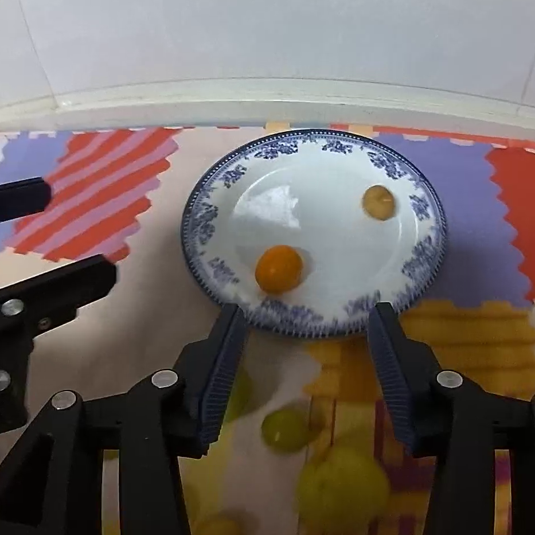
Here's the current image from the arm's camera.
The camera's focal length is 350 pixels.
Prompt: How wide does the orange fruit at pixel x=278, y=268 measure, in centimetres? No need to be exact. Write numbers in words.
Response: Four centimetres

Prompt: Okay, the orange fruit at pixel x=278, y=268 versus the small yellow-brown fruit at pixel x=379, y=201: which one's closer to the camera?
Response: The orange fruit

